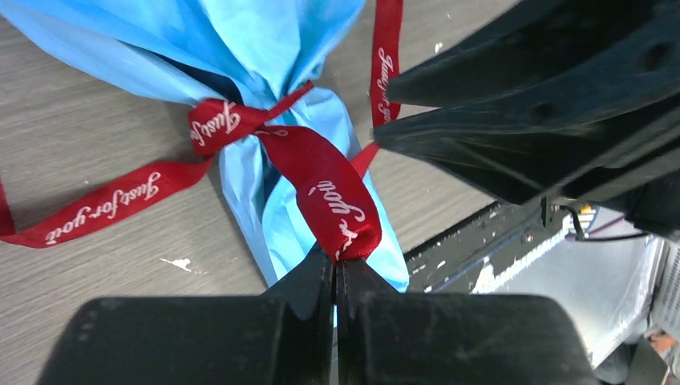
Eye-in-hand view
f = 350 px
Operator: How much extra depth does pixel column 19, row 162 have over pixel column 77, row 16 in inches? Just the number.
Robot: 2.2
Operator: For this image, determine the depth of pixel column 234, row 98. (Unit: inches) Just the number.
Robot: 7.1
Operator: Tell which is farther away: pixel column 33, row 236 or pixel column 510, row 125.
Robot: pixel column 33, row 236
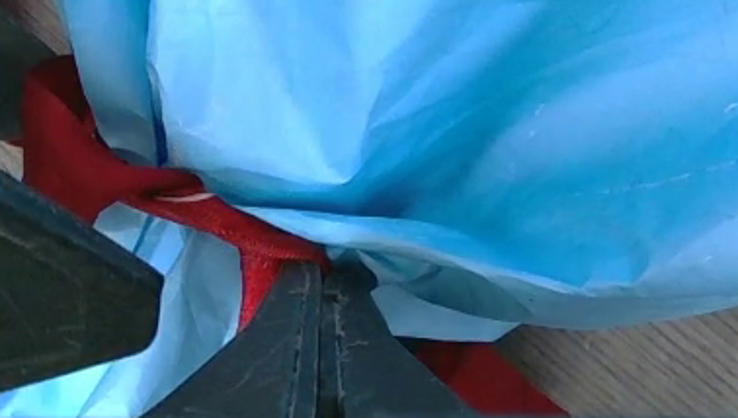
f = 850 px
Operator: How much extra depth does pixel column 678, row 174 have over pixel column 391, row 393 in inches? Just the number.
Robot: 0.8
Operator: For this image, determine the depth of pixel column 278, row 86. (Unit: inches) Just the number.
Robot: 4.8
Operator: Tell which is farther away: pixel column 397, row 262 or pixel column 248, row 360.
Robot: pixel column 397, row 262
